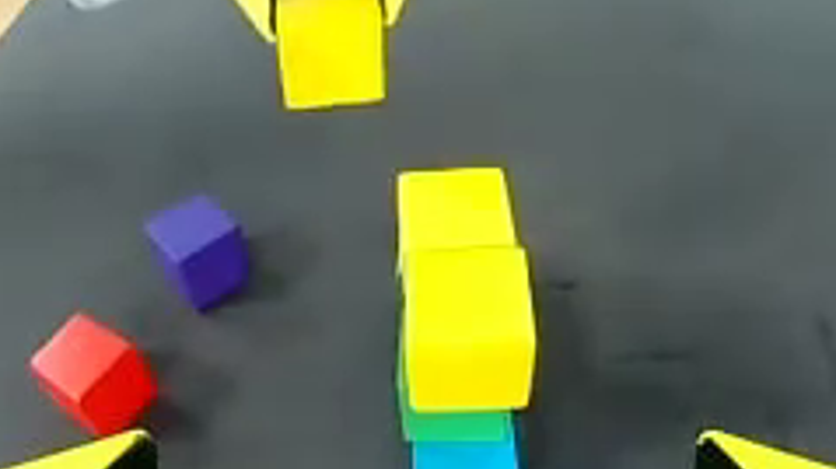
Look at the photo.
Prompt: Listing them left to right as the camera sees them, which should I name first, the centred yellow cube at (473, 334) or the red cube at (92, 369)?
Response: the red cube

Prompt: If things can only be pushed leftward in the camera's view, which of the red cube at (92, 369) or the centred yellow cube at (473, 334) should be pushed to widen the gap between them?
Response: the red cube

